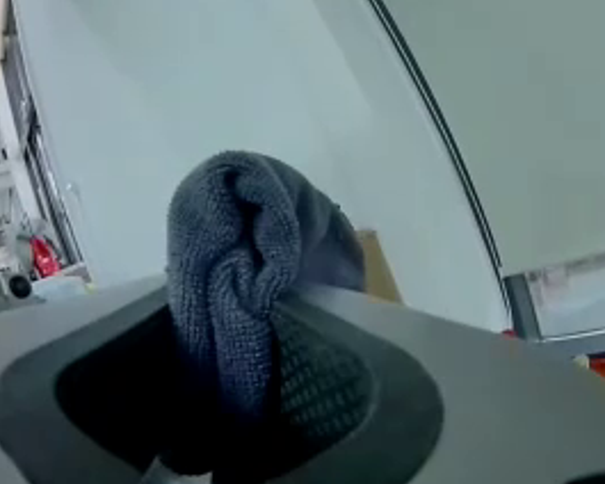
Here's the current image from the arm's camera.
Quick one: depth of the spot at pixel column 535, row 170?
approx. 63.6 cm

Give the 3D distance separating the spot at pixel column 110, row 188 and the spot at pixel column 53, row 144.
approx. 102.4 cm

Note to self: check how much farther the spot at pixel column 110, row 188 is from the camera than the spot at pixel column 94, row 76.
approx. 30.7 cm

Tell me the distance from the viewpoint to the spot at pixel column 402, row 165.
approx. 59.1 cm

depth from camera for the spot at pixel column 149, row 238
approx. 141.3 cm

